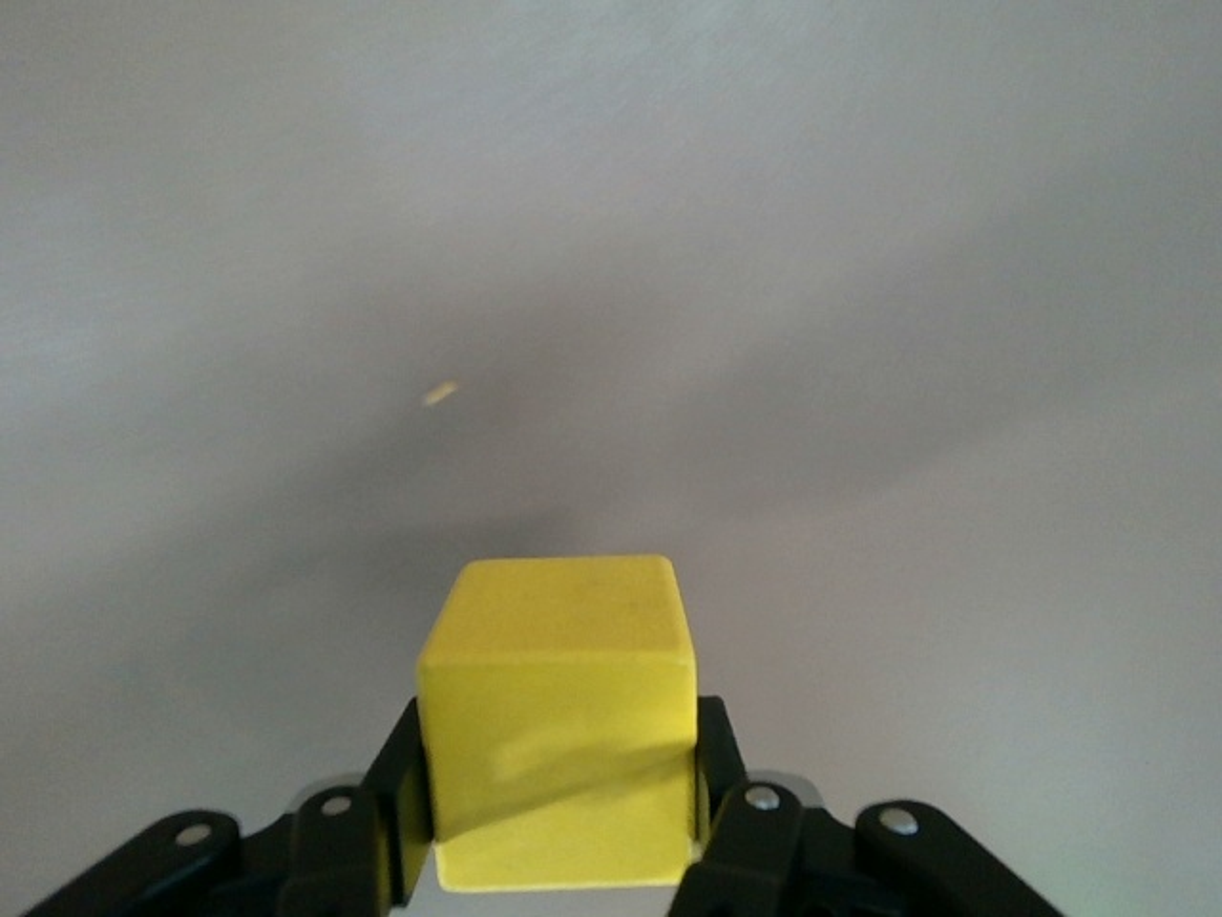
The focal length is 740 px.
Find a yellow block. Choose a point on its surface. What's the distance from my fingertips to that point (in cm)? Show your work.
Where the fingertips would meet: at (567, 730), depth ≈ 16.4 cm
Yellow block: at (558, 660), depth ≈ 13.0 cm
Ahead = object depth − fingertip depth = 13.0 − 16.4 = -3.4 cm
Right of the fingertips ≈ 0.1 cm
Down from the fingertips ≈ -2.5 cm
Straight-line distance = √(ahead² + right² + down²) = √((-3.4)² + 0.1² + (-2.5)²) = 4.2 cm
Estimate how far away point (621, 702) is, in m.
0.13
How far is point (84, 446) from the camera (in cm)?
24.7
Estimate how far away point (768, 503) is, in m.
0.28
